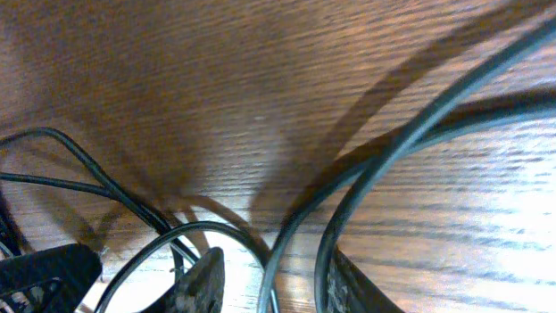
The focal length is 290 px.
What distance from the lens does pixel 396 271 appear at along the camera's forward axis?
91 mm

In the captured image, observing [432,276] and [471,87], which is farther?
[432,276]

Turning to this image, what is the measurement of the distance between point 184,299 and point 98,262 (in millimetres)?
95

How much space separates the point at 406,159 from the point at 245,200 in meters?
0.052

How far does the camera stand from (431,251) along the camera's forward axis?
0.085 metres

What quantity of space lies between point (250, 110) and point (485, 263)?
8.0 centimetres

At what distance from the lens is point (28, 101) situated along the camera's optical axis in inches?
4.50

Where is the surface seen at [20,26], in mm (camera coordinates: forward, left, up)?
(102, 91, 46)

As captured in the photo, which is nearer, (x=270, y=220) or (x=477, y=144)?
(x=477, y=144)

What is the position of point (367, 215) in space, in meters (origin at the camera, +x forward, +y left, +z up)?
(0.087, -0.027, -0.018)

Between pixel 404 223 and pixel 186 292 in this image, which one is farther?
pixel 404 223

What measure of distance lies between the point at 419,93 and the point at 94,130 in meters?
0.111

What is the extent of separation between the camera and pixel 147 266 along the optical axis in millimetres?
129

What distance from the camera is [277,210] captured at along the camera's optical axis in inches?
3.79

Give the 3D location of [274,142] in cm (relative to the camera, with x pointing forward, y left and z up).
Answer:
(8.8, 0.1, 0.4)

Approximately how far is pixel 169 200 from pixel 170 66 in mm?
50

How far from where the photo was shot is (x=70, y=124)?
0.112 m

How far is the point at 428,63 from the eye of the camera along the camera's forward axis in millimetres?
68

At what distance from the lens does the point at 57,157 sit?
12.1 centimetres

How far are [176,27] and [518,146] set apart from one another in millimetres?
95

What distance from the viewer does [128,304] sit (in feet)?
0.475
